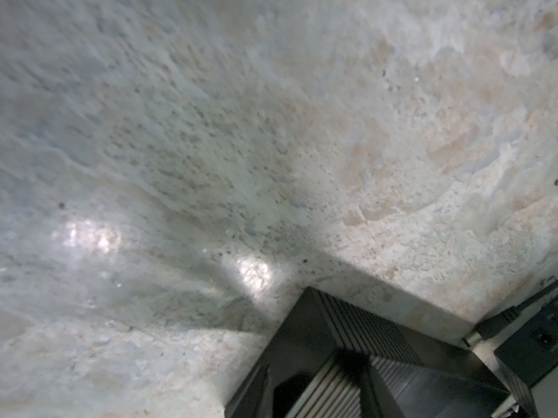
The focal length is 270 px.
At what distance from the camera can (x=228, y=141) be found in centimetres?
7.8

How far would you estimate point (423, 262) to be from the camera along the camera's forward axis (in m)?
0.115

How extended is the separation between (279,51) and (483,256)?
13.0 cm

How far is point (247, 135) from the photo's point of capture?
78mm

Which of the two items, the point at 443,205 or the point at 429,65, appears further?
the point at 443,205

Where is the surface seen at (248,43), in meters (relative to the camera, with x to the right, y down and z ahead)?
(-0.007, -0.038, 0.070)

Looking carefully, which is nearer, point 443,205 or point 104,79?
point 104,79

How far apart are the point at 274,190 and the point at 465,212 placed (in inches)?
3.42

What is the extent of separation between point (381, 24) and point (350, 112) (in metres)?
0.023

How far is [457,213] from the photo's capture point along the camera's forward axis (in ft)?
0.357

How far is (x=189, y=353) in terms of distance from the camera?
0.102 metres

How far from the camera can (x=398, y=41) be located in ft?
0.255

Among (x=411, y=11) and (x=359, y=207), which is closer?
(x=411, y=11)

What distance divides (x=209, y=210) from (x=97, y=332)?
1.99 inches

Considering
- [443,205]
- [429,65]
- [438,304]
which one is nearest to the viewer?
[429,65]

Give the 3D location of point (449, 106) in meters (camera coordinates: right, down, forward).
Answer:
(0.060, -0.033, 0.089)

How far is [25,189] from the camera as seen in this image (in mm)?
72

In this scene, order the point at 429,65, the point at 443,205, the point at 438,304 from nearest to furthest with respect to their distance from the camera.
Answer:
the point at 429,65 → the point at 443,205 → the point at 438,304

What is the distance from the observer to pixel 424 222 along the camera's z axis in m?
0.106

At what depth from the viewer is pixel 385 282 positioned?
113 millimetres

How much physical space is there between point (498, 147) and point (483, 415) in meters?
0.133

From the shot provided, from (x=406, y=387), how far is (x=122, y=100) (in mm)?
128

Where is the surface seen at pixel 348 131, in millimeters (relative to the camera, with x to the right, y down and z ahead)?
(22, -23, 84)
